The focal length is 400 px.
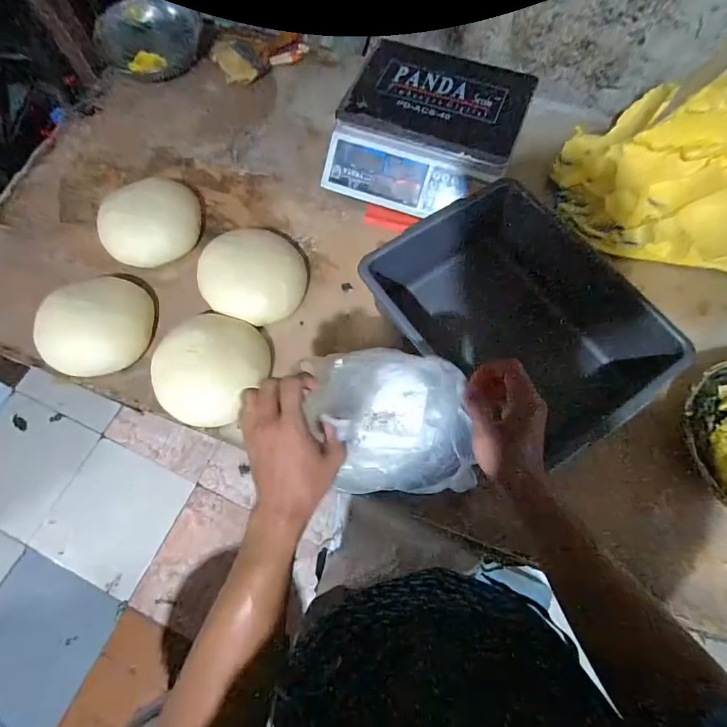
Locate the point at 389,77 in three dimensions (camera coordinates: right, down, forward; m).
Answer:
(0.049, -0.549, 0.778)

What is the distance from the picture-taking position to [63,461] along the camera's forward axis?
57.10 inches

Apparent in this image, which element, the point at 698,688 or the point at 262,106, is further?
the point at 262,106

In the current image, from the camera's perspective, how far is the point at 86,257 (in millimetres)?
835

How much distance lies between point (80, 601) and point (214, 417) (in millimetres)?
1377

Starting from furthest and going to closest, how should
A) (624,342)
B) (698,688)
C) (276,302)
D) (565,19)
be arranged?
(565,19)
(276,302)
(624,342)
(698,688)

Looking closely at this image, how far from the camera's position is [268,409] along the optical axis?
0.385 metres

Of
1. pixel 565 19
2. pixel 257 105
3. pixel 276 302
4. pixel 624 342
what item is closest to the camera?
pixel 624 342

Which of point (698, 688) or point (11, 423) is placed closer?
point (698, 688)

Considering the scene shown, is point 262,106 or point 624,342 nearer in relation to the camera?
point 624,342

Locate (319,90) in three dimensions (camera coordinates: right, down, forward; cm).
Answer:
(-10.7, -66.2, 98.3)

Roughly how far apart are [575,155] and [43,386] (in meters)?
1.920

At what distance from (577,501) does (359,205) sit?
0.652 meters

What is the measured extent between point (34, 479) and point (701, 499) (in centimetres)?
186.8

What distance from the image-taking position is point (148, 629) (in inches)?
49.43

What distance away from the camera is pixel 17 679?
132.6cm

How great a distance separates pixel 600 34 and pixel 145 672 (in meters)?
2.288

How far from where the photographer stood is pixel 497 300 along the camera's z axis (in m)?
0.703

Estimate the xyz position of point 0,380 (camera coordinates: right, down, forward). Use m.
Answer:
(-1.452, 0.066, 1.621)

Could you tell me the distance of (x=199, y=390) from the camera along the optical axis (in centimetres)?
61.5

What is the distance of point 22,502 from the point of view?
1.415 meters

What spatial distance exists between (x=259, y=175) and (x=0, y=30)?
4.299ft

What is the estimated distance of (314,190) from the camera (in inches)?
32.28
